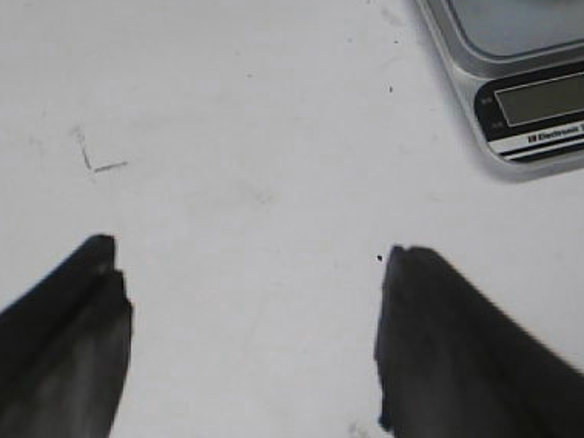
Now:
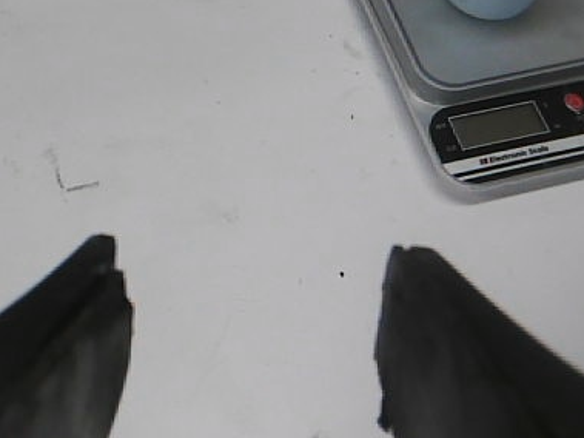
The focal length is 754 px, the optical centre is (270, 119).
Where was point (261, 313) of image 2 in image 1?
[295, 300]
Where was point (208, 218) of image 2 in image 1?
[240, 199]
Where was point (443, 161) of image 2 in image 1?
[488, 138]
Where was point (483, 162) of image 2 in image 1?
[531, 140]
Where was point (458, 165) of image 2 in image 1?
[504, 143]
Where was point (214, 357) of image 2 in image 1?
[248, 345]
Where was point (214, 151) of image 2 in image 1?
[246, 128]
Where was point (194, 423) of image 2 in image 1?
[228, 414]
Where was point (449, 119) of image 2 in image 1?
[495, 93]
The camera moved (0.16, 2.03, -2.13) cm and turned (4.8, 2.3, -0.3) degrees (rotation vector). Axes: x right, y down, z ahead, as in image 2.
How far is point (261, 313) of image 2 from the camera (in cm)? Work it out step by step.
In image 1: (295, 300)
Lens distortion: small
Without the rotation = (295, 300) rotated by (-4.8, -2.3, 0.3) degrees = (264, 368)
Parallax in y = 368 - 313 = 55 px
Pixels from centre = 368 - 119 = 249 px
Depth = (focal length × move down - pixels from centre × move ahead) / parallax = (754 × 2.03 - 249 × (-2.13)) / 55 = (1530.62 - (-530.37)) / 55 = 2060.99 / 55 = 37.5 cm
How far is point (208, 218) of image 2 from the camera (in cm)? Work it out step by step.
In image 1: (240, 199)
Lens distortion: small
Without the rotation = (240, 199) rotated by (-4.8, -2.3, 0.3) degrees = (208, 264)
Parallax in y = 264 - 218 = 46 px
Pixels from centre = 264 - 119 = 145 px
Depth = (focal length × move down - pixels from centre × move ahead) / parallax = (754 × 2.03 - 145 × (-2.13)) / 46 = (1530.62 - (-308.85)) / 46 = 1839.47 / 46 = 40.0 cm
